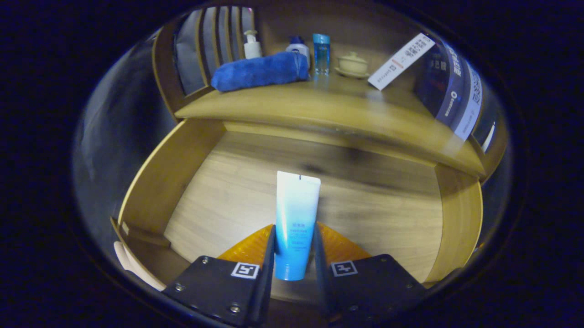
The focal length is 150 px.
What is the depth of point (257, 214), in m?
0.195
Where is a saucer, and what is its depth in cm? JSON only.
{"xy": [353, 75], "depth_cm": 24.4}
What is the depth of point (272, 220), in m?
0.188
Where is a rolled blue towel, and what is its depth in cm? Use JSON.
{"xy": [260, 70], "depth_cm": 17.7}
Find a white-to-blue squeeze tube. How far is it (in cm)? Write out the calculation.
Location: (295, 205)
Endpoints: (275, 225), (314, 227)
Size in pixels = √((314 - 275)² + (227 - 225)²) = 39 px
True size ≈ 3.5 cm
Distance from the camera = focal length × true size / size in pixels = 150 × 3.5 / 39 = 13.5 cm
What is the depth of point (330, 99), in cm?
16.8
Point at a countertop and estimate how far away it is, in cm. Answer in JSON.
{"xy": [319, 111], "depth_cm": 14.6}
